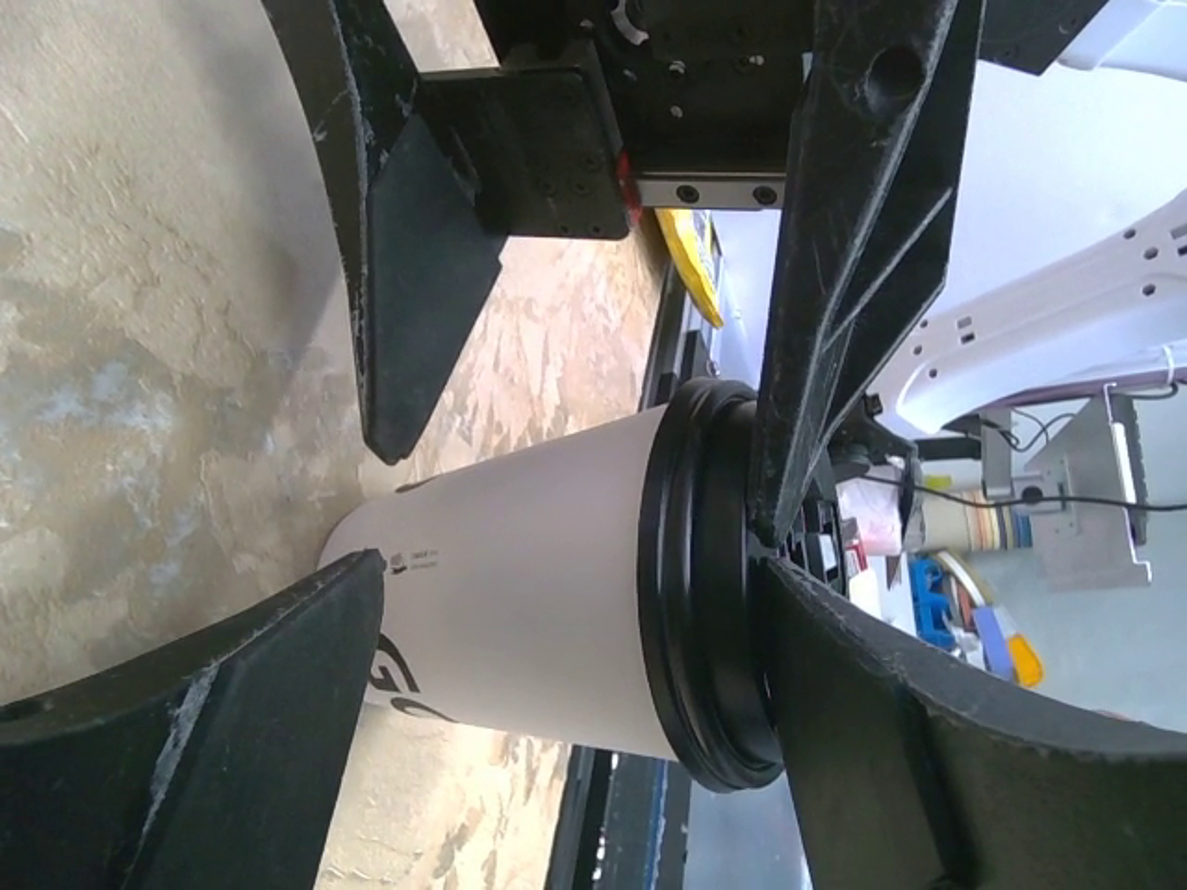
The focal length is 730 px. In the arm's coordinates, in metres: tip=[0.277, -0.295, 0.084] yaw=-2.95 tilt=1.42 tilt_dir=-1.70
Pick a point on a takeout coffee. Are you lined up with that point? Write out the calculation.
Takeout coffee: at (540, 594)
Spot straight below the gripper: (487, 578)
Error right in the image ≈ -0.005 m (measured in the arm's xy plane; from this camera angle, the point appears right of the landing spot)
Error up in the image ≈ -0.005 m
Image right, in the arm's axes = (cos(yaw), sin(yaw)) = (cos(-2.95), sin(-2.95)) = (-0.982, -0.190)
Image up, in the arm's axes = (-sin(yaw), cos(yaw)) = (0.190, -0.982)
Move = error right × image right + error up × image up = -0.005 × (-0.982, -0.190) + (-0.005) × (0.190, -0.982) = (0.004, 0.006) m
Goal = tip + move = (0.277, -0.295) + (0.004, 0.006) = (0.281, -0.289) m
Length of the move = √(0.004² + 0.006²) = 0.007 m
Lined up (within 0.02 m)? 0.007 < 0.02, so yes
